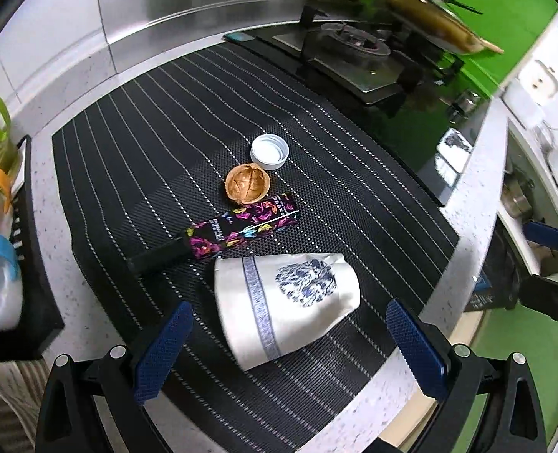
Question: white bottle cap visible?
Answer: Yes

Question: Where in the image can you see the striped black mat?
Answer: (134, 137)

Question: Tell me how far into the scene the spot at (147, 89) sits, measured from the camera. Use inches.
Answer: 8.9 inches

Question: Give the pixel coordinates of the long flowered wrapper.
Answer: (242, 225)

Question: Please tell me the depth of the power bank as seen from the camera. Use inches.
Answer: I don't see the power bank anywhere in the frame.

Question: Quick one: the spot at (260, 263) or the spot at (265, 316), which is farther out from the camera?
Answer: The spot at (260, 263)

